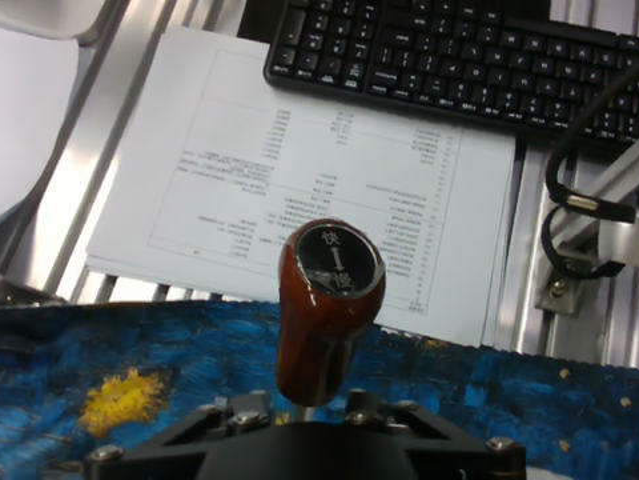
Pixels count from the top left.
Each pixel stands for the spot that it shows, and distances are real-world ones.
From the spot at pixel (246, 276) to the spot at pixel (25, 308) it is 15.1 cm.
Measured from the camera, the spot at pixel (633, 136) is 46.3 cm away.
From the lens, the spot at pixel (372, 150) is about 47.9 cm away.
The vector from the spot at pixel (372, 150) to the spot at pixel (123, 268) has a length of 21.2 cm.
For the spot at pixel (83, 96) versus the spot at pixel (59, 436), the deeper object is the spot at pixel (83, 96).
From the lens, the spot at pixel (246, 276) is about 44.7 cm away.
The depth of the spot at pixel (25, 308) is 40.9 cm.
